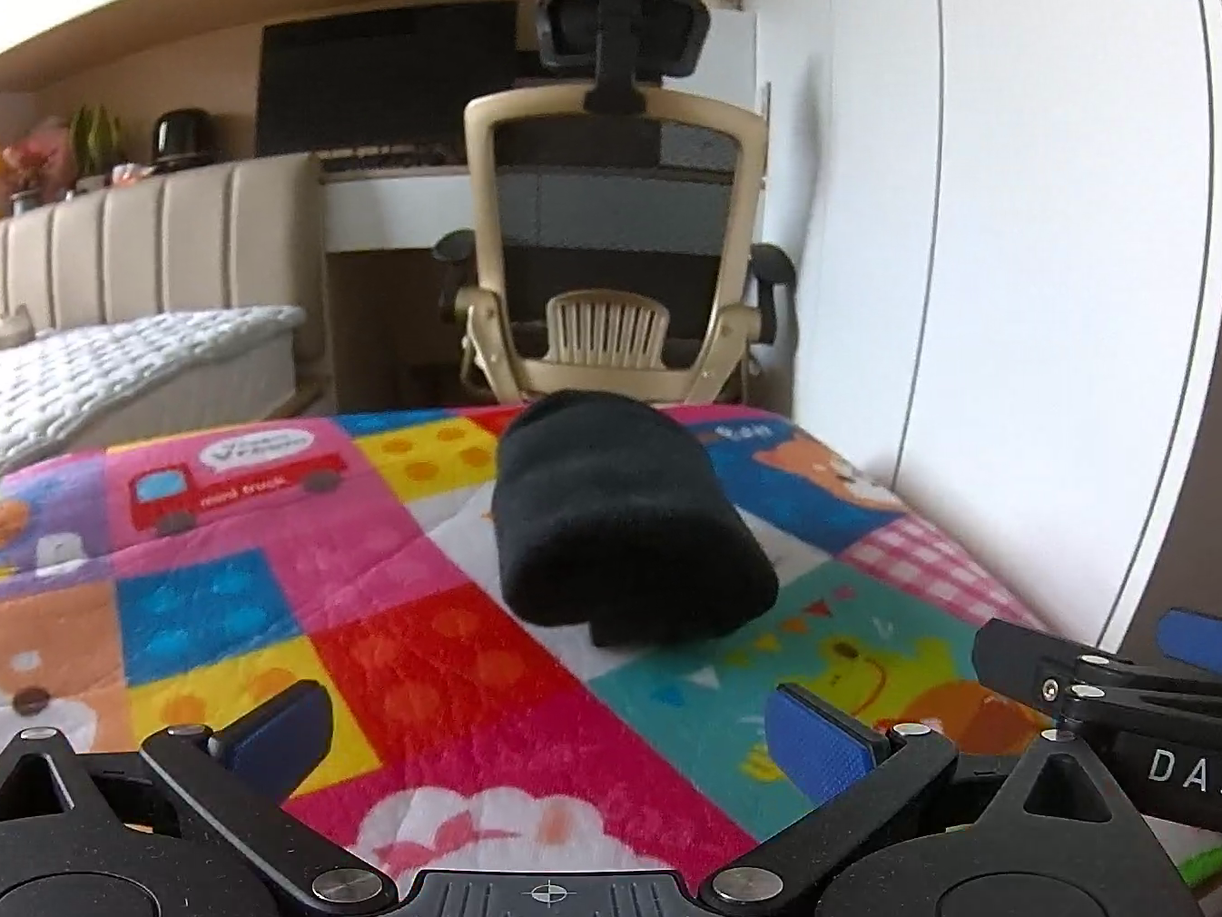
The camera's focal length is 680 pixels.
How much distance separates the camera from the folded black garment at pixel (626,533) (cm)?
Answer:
About 28.0 cm.
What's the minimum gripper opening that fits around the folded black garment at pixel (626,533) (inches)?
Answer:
About 4.2 in.
